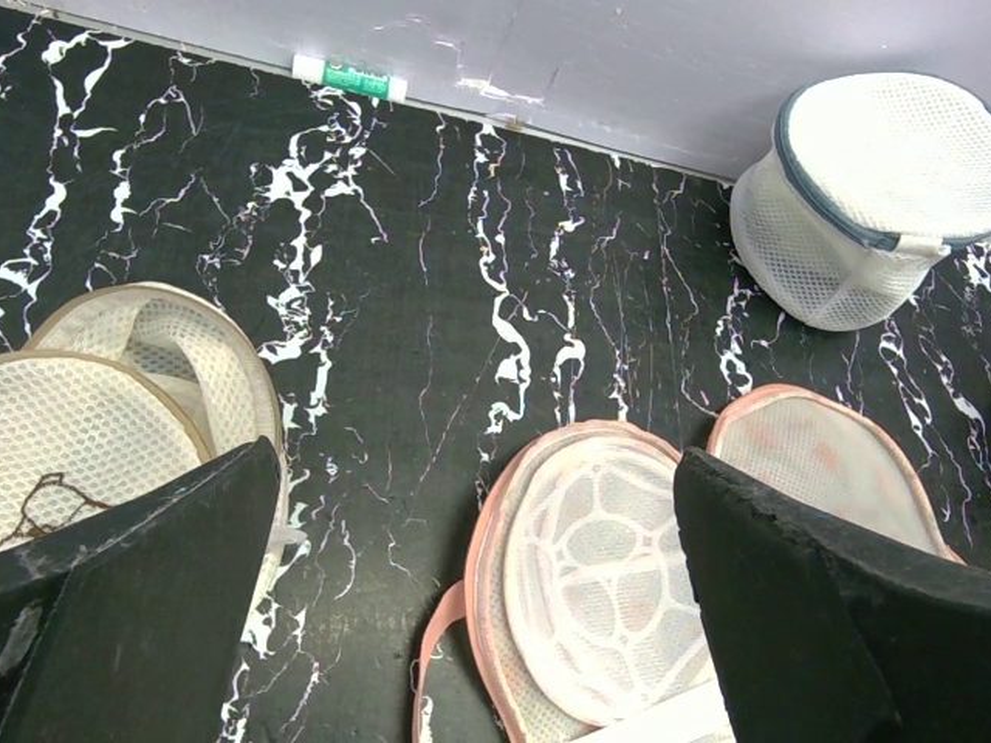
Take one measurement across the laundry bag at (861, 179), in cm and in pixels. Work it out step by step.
True size ≈ 14.9 cm
Opposite edges: (794, 94), (931, 267)
Size in the image = √((931 − 794)² + (267 − 94)²) = 221 px
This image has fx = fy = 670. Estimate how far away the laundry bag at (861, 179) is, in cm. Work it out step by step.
Distance from the camera = focal length × true size ÷ size in the image = 670 × 14.9 ÷ 221 = 45.2 cm
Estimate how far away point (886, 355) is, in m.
0.53
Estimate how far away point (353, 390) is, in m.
0.38
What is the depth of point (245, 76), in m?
0.45
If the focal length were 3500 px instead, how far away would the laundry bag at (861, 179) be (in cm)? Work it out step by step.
Distance from the camera = focal length × true size ÷ size in the image = 3500 × 14.9 ÷ 221 = 236.0 cm
